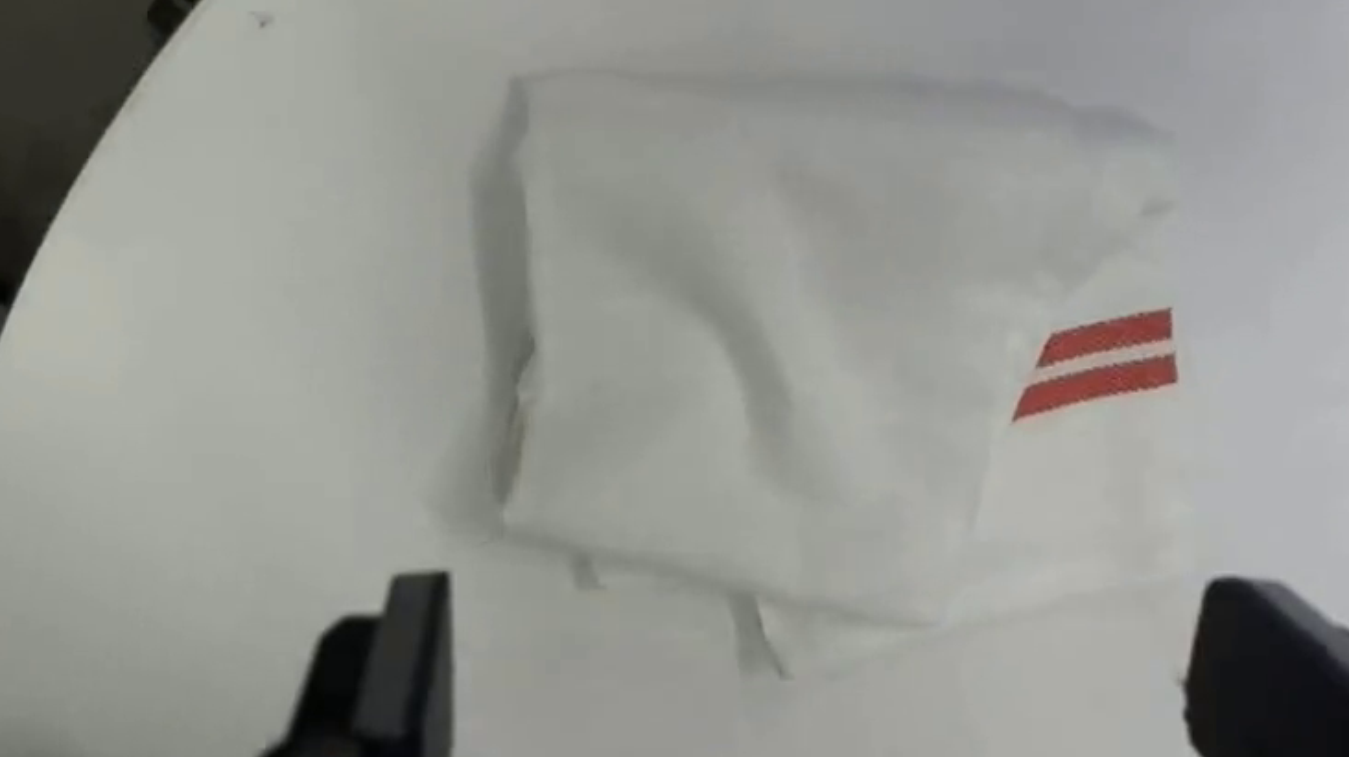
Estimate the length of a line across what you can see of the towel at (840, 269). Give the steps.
True span ≈ 17.0 cm
Endpoints: (828, 615), (848, 82)
Span in pixels = √((848 − 828)² + (615 − 82)²) = 533 px
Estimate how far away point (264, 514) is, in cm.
44.7
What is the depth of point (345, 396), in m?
0.430
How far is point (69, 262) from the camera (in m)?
0.422
